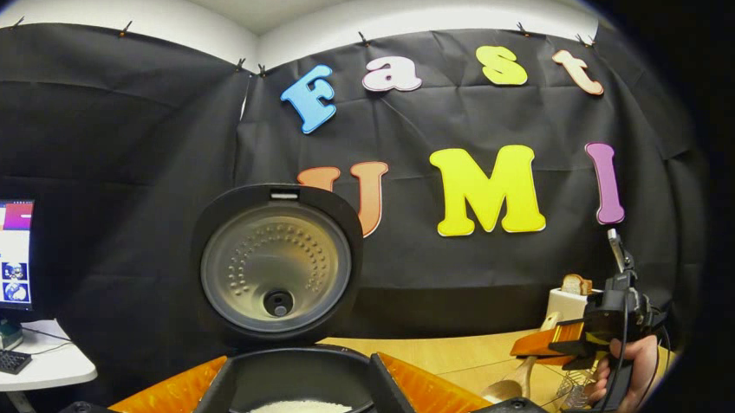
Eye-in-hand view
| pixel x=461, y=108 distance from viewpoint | 81.1 cm |
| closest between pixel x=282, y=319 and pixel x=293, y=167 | pixel x=282, y=319 |
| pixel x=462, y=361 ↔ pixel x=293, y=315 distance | 45.2 cm |
